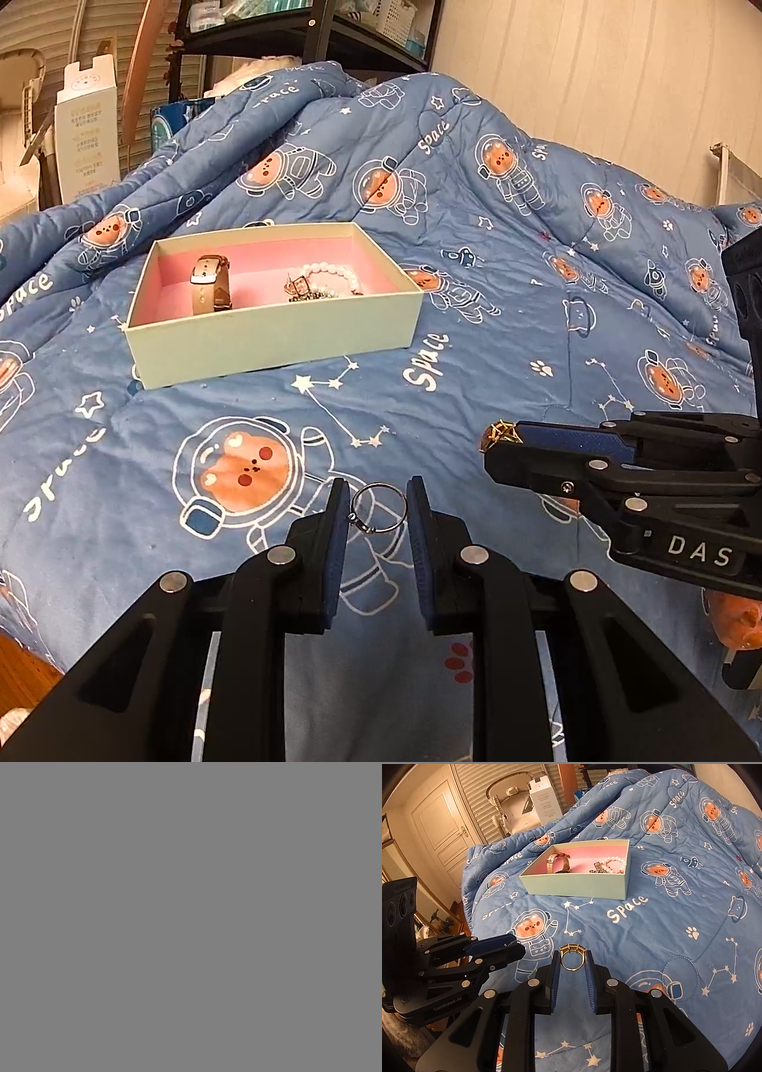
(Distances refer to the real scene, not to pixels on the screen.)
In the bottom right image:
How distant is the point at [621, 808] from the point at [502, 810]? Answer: 125.7 centimetres
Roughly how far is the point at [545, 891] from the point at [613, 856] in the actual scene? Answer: 18.0 centimetres
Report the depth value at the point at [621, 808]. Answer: 28.9 centimetres
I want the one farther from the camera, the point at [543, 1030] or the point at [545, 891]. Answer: the point at [545, 891]
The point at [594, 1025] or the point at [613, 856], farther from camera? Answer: the point at [613, 856]
